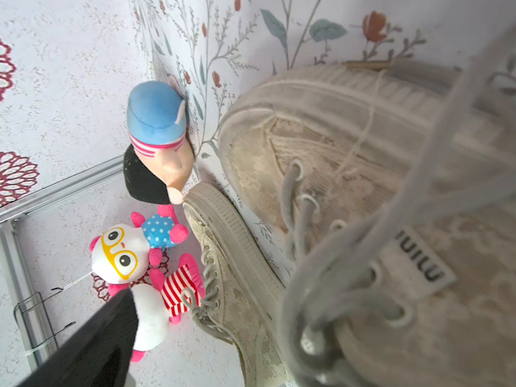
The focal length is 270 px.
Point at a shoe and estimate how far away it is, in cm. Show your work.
Location: (236, 315)
Edges: (191, 313), (268, 266)
Size in the image = √((268 - 191)² + (313 - 266)²) = 90 px
Physical size ≈ 10.7 cm
Distance from the camera = focal length · physical size / size in the image = 270 · 10.7 / 90 = 32.1 cm
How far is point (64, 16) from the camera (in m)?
0.40
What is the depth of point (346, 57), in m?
0.13
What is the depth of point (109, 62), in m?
0.50
